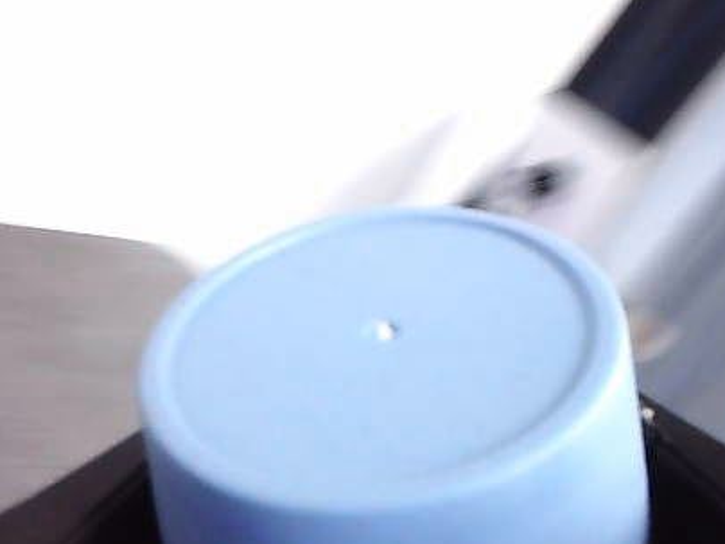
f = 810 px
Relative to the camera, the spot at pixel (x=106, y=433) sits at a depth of 26.5 inches.
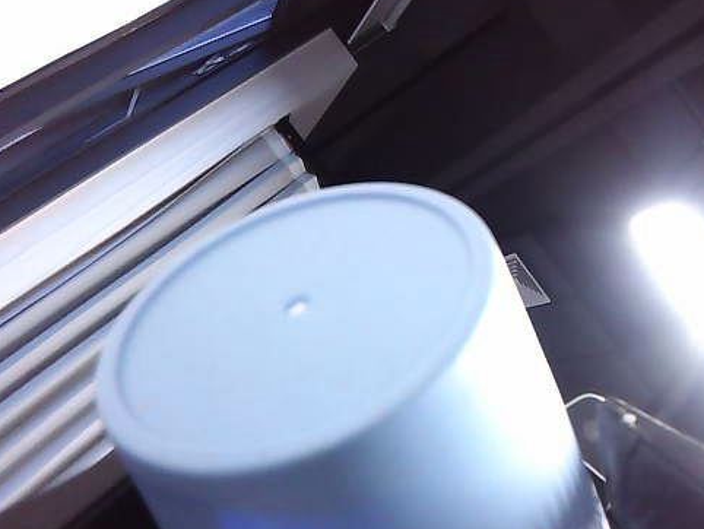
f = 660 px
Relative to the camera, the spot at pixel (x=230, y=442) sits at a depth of 3.0 inches.
